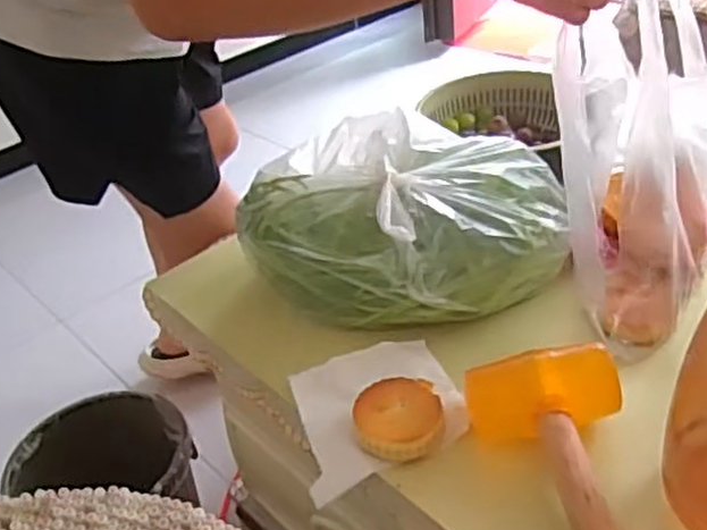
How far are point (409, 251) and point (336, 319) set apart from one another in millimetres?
108

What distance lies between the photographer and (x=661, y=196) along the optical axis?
2.110 ft

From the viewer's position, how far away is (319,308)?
0.751 m

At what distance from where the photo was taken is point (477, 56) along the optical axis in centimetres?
264.5

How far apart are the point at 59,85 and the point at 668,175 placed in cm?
62.4

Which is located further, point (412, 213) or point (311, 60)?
point (311, 60)

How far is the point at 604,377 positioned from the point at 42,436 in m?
0.749

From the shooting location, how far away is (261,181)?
761 mm

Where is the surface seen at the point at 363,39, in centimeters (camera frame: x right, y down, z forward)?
(3.7, -82.2, 281.3)

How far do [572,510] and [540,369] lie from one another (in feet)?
0.375

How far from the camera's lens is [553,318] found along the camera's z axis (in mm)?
726

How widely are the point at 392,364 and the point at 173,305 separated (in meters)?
0.258

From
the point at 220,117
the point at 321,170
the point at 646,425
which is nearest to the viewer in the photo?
the point at 646,425

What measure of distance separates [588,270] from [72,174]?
0.599 m

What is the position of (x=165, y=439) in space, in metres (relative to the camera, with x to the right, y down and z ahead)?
(-0.239, 0.222, 0.991)

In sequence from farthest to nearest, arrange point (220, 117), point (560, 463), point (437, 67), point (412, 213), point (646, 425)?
point (437, 67) > point (220, 117) > point (412, 213) > point (646, 425) > point (560, 463)

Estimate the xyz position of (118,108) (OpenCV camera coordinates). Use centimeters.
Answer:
(-25.4, -17.0, 84.2)

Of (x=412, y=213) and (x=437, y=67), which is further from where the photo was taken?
(x=437, y=67)

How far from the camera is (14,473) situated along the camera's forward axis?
38.23 inches

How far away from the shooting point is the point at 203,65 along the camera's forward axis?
105.0cm

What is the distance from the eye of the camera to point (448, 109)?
1.012 meters

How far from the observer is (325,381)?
2.224 ft
